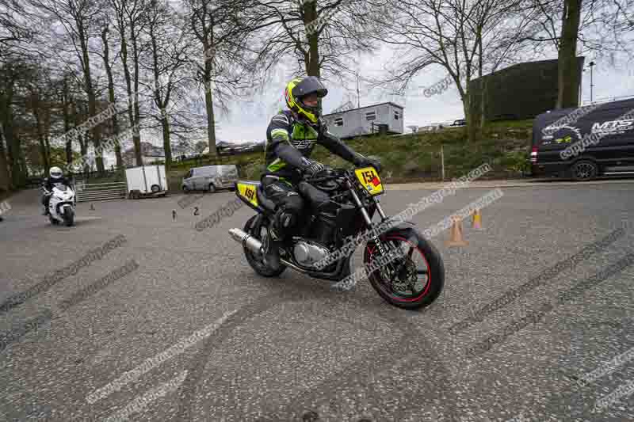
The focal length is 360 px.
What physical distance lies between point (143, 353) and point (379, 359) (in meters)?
1.61

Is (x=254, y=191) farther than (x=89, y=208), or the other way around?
(x=89, y=208)

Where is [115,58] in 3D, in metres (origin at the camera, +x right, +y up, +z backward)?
(-15.15, 11.43, -27.09)

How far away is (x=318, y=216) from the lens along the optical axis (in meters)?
3.27

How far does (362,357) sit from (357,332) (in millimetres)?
327

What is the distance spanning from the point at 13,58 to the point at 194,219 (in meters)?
15.3

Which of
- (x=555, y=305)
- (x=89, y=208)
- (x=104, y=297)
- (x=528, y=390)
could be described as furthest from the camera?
(x=89, y=208)

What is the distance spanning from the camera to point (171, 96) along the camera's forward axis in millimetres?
26500

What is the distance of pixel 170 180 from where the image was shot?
28.0 m

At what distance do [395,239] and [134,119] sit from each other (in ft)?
89.9

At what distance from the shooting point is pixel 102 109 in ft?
86.8

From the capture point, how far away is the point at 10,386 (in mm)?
2217

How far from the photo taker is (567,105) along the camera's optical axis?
1543cm

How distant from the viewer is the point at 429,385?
196 centimetres

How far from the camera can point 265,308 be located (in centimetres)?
318

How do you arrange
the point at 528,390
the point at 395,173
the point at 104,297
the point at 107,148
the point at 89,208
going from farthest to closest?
the point at 107,148 → the point at 395,173 → the point at 89,208 → the point at 104,297 → the point at 528,390

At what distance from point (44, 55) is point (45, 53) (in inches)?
3.6

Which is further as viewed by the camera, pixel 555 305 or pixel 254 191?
pixel 254 191

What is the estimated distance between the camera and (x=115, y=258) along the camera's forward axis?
18.1 ft

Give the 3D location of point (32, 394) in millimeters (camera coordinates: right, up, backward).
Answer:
(-1669, -1080, -2119)

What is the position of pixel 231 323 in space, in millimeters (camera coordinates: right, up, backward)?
(-686, -907, -2906)

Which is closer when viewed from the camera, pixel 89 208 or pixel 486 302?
pixel 486 302

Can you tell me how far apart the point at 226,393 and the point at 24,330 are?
2.24 m
